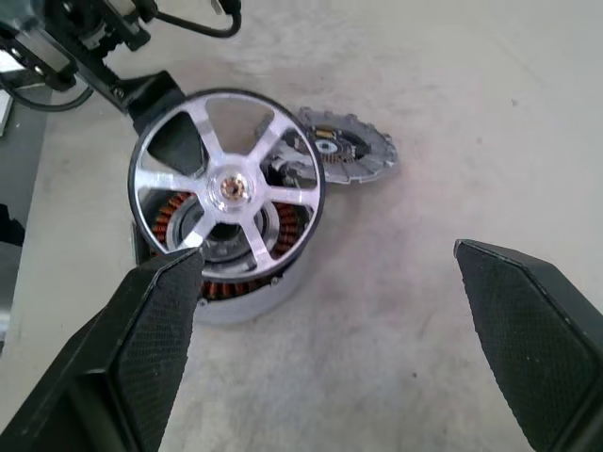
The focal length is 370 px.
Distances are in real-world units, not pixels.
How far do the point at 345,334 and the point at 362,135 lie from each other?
5.17 inches

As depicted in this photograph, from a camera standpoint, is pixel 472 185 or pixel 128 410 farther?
pixel 472 185

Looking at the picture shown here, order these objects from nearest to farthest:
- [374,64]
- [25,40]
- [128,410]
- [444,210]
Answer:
[128,410] < [25,40] < [444,210] < [374,64]

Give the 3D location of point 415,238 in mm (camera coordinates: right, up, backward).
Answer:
(69, -8, -216)

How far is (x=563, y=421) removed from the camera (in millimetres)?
61

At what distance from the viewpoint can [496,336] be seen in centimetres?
8.2

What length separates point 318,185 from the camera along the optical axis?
7.30 inches

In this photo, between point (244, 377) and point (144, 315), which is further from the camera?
point (244, 377)

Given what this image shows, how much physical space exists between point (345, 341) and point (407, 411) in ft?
0.135

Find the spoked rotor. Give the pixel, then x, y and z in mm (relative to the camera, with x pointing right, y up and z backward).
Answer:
(228, 190), at (-30, 15, -168)

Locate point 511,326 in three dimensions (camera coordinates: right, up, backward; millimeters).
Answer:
(45, -21, -77)

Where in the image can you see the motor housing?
(218,273)

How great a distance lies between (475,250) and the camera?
9.2cm

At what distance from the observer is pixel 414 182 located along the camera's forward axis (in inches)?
9.41

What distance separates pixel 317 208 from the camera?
0.608 ft

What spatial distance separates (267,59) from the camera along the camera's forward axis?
32.6 centimetres

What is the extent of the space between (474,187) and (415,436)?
0.151 metres

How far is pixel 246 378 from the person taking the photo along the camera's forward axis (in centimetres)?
17.8

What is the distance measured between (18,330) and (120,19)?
166mm
